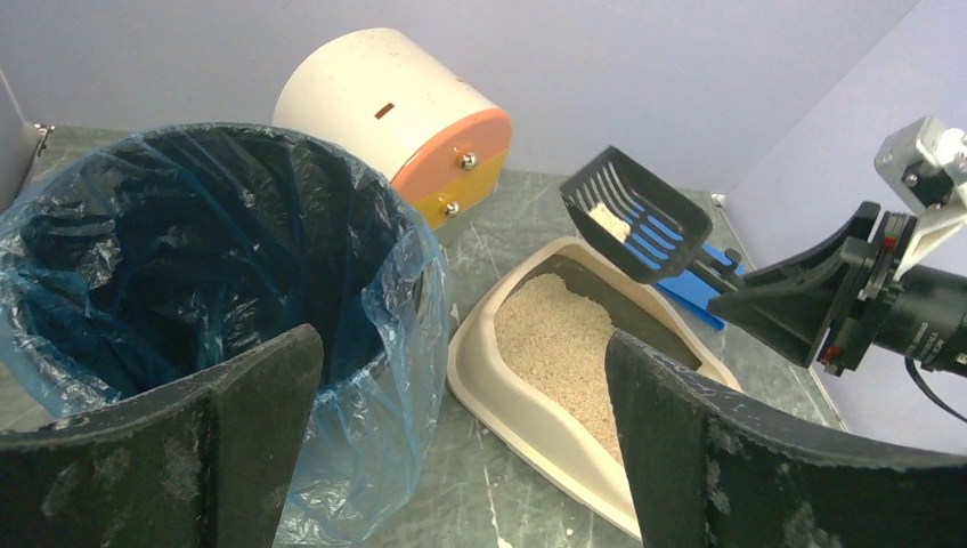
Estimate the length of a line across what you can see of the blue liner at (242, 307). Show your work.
Physical span ~ 27.3 cm
Endpoints: (36, 191), (437, 416)
Span in the image = sqrt((437 - 36)**2 + (416 - 191)**2) = 460 px
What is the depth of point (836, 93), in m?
0.836
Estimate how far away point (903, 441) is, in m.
0.736
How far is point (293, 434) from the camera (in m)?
0.127
